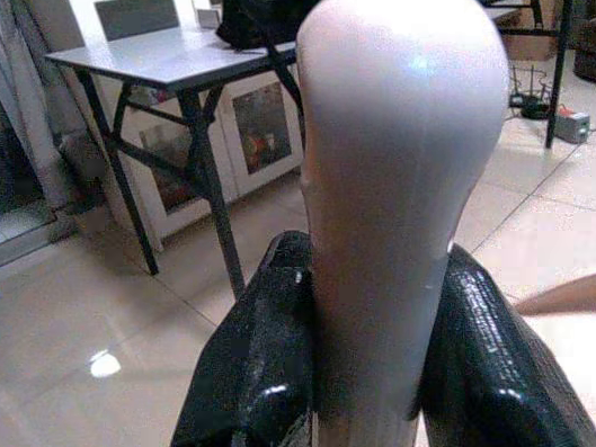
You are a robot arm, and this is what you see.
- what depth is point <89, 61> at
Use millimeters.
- 893 mm
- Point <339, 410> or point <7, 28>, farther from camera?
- point <7, 28>
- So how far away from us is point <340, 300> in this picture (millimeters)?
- 63 mm
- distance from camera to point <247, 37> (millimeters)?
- 791 mm
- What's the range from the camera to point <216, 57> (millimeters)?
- 782 mm
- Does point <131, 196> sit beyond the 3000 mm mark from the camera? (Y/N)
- N
